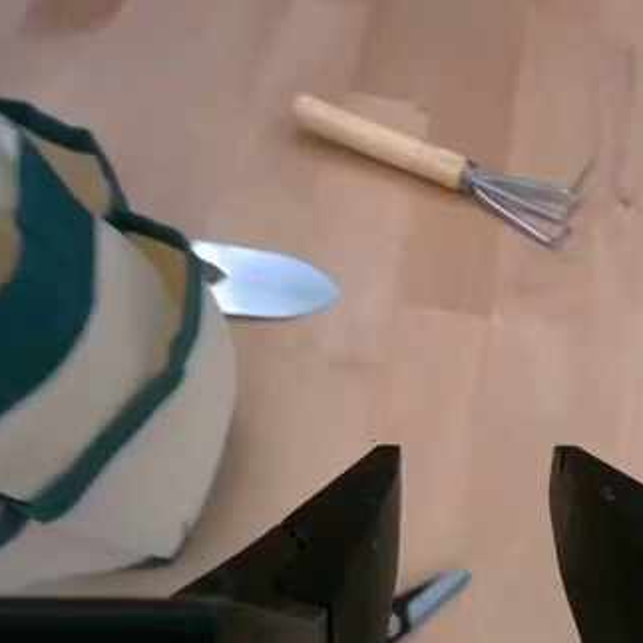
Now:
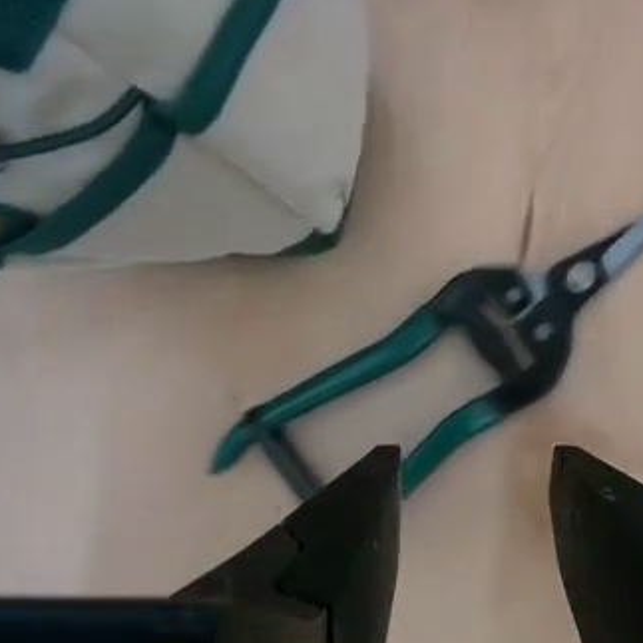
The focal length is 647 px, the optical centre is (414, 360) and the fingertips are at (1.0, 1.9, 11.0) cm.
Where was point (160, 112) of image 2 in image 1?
[18, 508]
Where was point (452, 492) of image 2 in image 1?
out of view
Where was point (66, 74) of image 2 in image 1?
out of view
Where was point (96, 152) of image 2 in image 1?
out of view
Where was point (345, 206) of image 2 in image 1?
[191, 531]
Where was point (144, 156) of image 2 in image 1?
out of view
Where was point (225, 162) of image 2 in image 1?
[73, 533]
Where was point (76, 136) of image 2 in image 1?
out of view
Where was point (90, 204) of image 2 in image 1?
out of view
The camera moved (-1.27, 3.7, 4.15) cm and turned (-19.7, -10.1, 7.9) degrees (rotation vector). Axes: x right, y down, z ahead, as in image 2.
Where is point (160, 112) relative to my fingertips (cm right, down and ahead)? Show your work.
In image 1: (18, 508)
Lens distortion: small
Corrected for the turn = (18, 508) rotated by (19.7, 10.1, -7.9) degrees = (176, 320)
Parallax in y = 320 - 112 = 208 px
Pixels from centre = 320 - 360 = -40 px
Depth = (focal length * move down - pixels from centre * move ahead) / parallax = (647 * 3.7 - (-40) * 4.15) / 208 = (2393.9 - (-166)) / 208 = 2559.9 / 208 = 12.3 cm
Right of the camera = (x - centre x) * depth / focal length = (160 - 414) * 12.3 / 647 = -4.8 cm
Down from the camera = (y - centre y) * depth / focal length = (112 - 360) * 12.3 / 647 = -4.7 cm
Offset = (right, down, depth) - fingertips = (-4.8, -4.7, 12.3) - (1.0, 1.9, 11.0) = (-5.8, -6.6, 1.3) cm
Between the fingers? no
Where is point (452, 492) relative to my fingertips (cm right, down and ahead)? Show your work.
In image 1: out of view, so can't triangulate
Depth by eye: about 21.3 cm
Right of the camera = (x - centre x) * depth / focal length = (452 - 414) * 21.3 / 647 = 1.3 cm
Down from the camera = (y - centre y) * depth / focal length = (492 - 360) * 21.3 / 647 = 4.3 cm
Offset = (right, down, depth) - fingertips = (1.3, 4.3, 21.3) - (1.0, 1.9, 11.0) = (0.3, 2.4, 10.3) cm
Between the fingers? no
